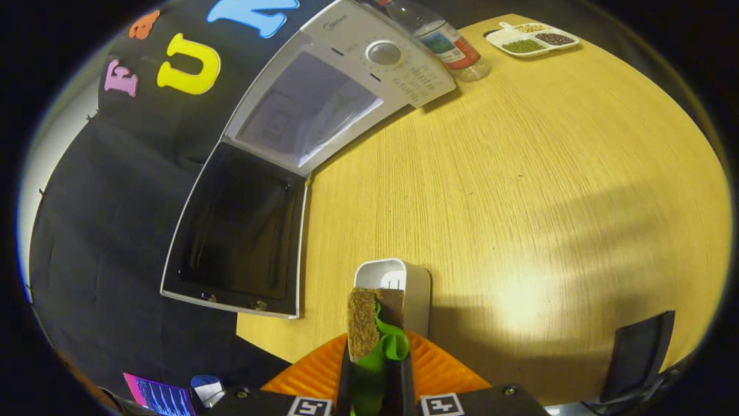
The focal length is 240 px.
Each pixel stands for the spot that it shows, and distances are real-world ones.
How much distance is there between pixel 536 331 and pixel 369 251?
0.223m

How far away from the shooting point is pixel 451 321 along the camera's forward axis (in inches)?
7.37

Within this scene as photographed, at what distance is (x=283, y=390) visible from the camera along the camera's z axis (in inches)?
2.53

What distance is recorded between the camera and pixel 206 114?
0.734 m

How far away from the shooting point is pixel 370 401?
0.080m

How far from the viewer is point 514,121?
0.750ft

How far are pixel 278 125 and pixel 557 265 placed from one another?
1.604 feet

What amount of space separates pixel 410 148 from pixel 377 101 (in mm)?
116

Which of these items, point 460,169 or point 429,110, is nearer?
point 460,169

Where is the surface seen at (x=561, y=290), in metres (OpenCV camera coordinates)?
(0.145, 0.065, 0.132)

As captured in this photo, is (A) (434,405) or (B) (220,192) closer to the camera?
(A) (434,405)

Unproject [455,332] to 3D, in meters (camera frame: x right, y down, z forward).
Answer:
(0.076, 0.123, 0.179)

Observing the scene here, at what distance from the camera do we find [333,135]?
0.447 m

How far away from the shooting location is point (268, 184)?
448 mm

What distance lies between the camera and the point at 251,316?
21.77 inches

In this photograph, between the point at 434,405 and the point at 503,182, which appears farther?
the point at 503,182

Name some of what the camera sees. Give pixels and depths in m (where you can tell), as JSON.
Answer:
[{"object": "white microwave", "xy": [348, 71], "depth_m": 0.286}, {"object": "lit screen", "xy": [164, 400]}, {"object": "wooden table", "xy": [526, 199], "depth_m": 0.188}, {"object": "white cup", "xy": [410, 281], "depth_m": 0.187}, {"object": "plastic bottle", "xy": [444, 38]}, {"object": "white divided tray", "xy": [534, 38]}]

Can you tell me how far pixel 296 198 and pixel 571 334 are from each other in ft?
1.597
